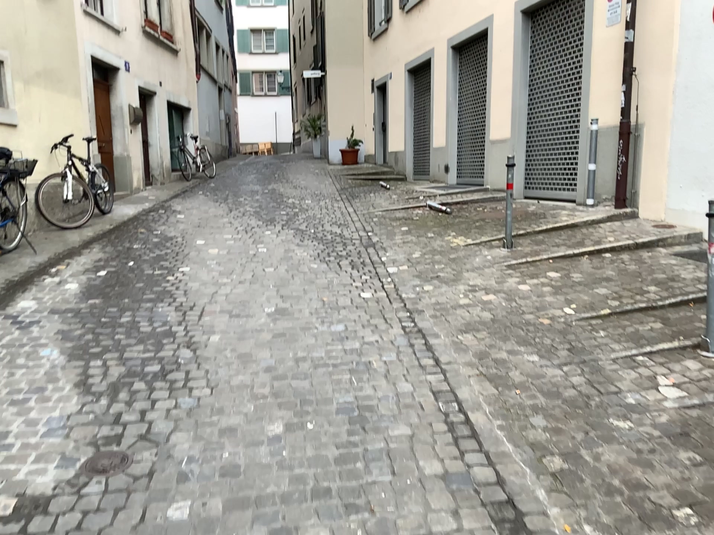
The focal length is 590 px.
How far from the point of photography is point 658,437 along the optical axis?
2.50 meters

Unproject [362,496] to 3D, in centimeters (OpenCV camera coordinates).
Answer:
(4, 82, 214)

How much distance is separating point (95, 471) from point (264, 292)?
2320 mm

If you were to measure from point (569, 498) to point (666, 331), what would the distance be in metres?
1.95

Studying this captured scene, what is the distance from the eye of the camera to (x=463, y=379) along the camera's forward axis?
306 centimetres

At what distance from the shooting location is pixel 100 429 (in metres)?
2.59

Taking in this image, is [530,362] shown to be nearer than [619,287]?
Yes

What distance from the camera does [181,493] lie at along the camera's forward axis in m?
2.16

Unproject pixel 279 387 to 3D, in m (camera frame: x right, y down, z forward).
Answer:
(-0.36, 0.60, 2.96)

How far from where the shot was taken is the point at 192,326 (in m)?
3.80

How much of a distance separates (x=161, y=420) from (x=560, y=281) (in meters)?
3.20

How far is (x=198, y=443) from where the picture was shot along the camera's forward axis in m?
2.48

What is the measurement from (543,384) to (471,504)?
1066 millimetres

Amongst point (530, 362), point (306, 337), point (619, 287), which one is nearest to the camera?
point (530, 362)

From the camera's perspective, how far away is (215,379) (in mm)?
3055

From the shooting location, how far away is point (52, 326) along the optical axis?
3.82 m

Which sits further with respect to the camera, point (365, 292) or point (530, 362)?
point (365, 292)

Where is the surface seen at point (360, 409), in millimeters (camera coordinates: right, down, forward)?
(41, 658, 2752)

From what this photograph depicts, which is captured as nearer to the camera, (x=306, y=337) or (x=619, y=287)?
(x=306, y=337)

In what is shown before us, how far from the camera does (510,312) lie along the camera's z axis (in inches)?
157

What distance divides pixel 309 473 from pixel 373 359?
3.61 ft

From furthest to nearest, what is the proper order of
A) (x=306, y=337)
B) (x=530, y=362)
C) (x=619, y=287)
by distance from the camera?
(x=619, y=287), (x=306, y=337), (x=530, y=362)

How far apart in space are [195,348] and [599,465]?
221 centimetres
